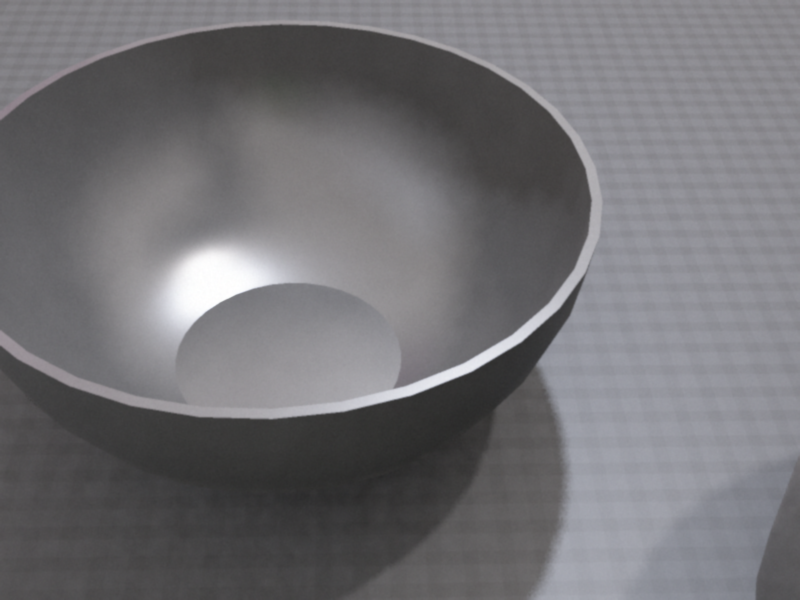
For the point at (26, 242) and the bowl at pixel (284, 249), which is farther from the camera?
Answer:
the bowl at pixel (284, 249)
I'd like to know the distance between the point at (463, 100) and the bowl at pixel (284, 249).
Answer:
85 millimeters
Give the depth of the point at (509, 333) relative to the camera.
Answer:
337 millimeters
Tell me the distance from the viewpoint to the point at (461, 199).
Answer:
378 millimeters
If I'm looking through this camera, how far away is the point at (483, 129)?
Answer:
369 millimeters
Compute the norm of the vector from the point at (20, 250) to the point at (483, 129).
Answer:
157 millimeters
How far into the scene is the point at (20, 250), counting from the camera?
Answer:
336 millimeters
